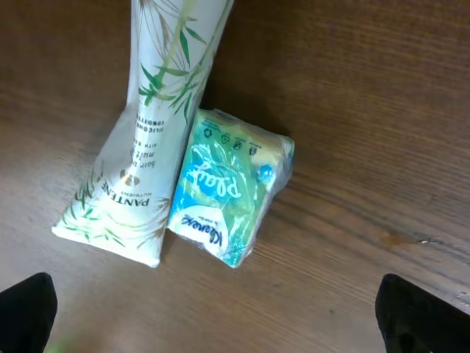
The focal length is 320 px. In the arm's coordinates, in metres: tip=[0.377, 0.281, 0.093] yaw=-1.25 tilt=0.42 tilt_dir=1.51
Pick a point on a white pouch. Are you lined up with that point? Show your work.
White pouch: at (115, 216)
Where the gripper would land: (267, 209)
Error right in the image ~ -0.087 m
Error up in the image ~ -0.014 m
Image right, in the arm's axes = (cos(yaw), sin(yaw)) = (cos(-1.25), sin(-1.25)) = (0.315, -0.949)
Image up, in the arm's axes = (-sin(yaw), cos(yaw)) = (0.949, 0.315)
Move = error right * image right + error up * image up = -0.087 * (0.315, -0.949) + (-0.014) * (0.949, 0.315) = (-0.041, 0.078) m
New position = tip + move = (0.377, 0.281) + (-0.041, 0.078) = (0.336, 0.359) m
Length of the move = sqrt((-0.041)**2 + 0.078**2) = 0.088 m
Lined up (within 0.02 m)? 0.088 >= 0.02, so no
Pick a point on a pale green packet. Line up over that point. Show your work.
Pale green packet: at (235, 173)
Where the gripper would land: (267, 209)
Error right in the image ~ -0.016 m
Error up in the image ~ 0.018 m
Image right, in the arm's axes = (cos(yaw), sin(yaw)) = (cos(-1.25), sin(-1.25)) = (0.315, -0.949)
Image up, in the arm's axes = (-sin(yaw), cos(yaw)) = (0.949, 0.315)
Move = error right * image right + error up * image up = -0.016 * (0.315, -0.949) + 0.018 * (0.949, 0.315) = (0.012, 0.021) m
New position = tip + move = (0.377, 0.281) + (0.012, 0.021) = (0.389, 0.302) m
Length of the move = sqrt(0.012**2 + 0.021**2) = 0.024 m
Lined up already (within 0.02 m)? 0.024 >= 0.02, so no
